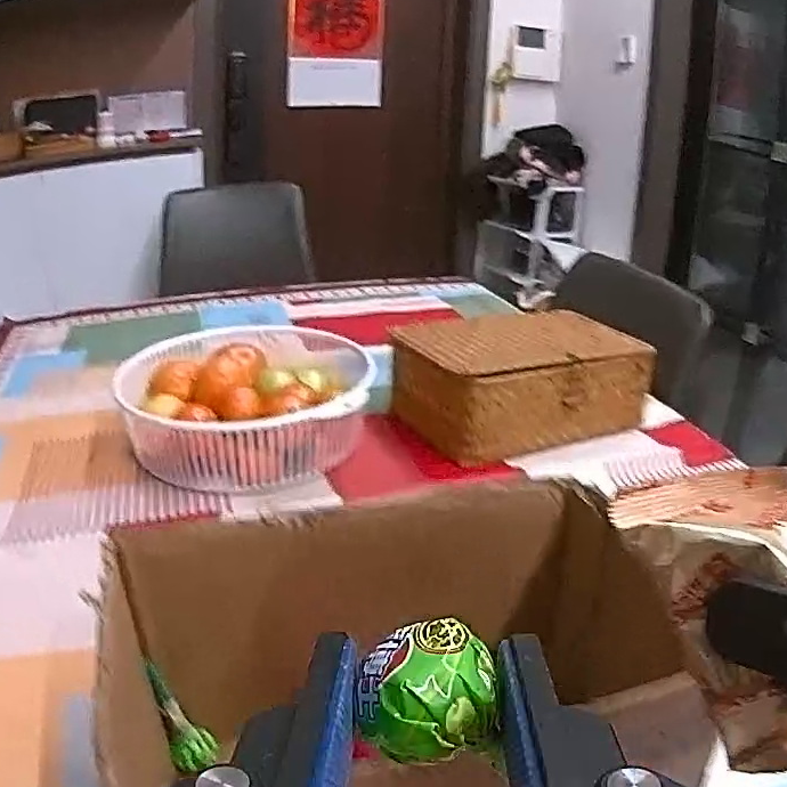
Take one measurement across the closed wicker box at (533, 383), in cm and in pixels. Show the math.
Real span: about 28.7 cm
Endpoints: (390, 398), (654, 372)
Apparent span = sqrt((654 - 390)^2 + (398 - 372)^2) = 265 px
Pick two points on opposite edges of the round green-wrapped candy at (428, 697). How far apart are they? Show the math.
Real span: about 2.5 cm
Endpoints: (428, 619), (428, 763)
Apparent span = 763 - 619 = 144 px
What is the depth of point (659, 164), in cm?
185.1
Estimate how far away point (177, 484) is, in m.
0.607
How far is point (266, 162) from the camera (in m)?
2.244
